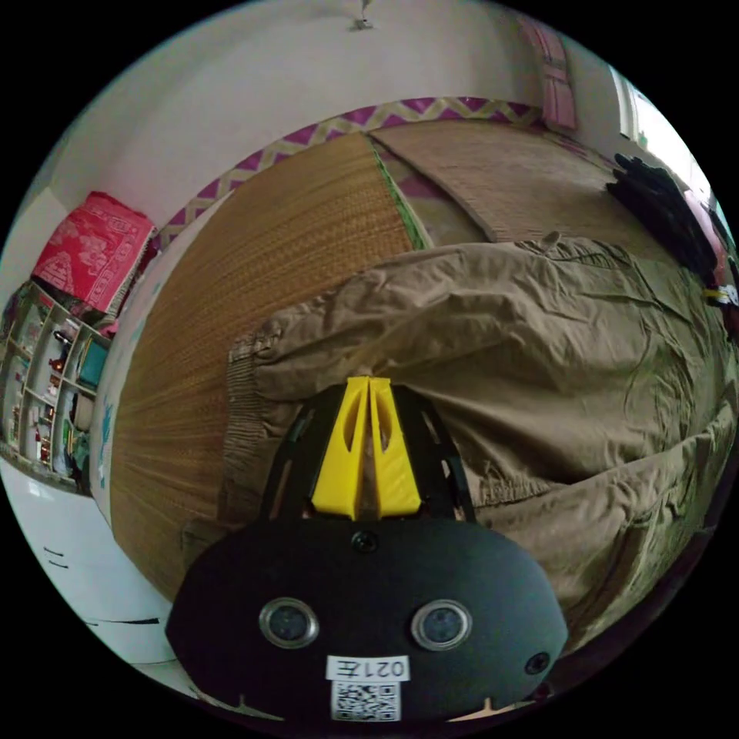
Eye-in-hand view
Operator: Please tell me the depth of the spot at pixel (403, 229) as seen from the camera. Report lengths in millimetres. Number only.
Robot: 322
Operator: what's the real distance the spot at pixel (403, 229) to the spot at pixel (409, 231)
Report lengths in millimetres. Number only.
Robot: 12
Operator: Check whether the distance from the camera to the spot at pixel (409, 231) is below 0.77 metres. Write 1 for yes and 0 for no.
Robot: 1
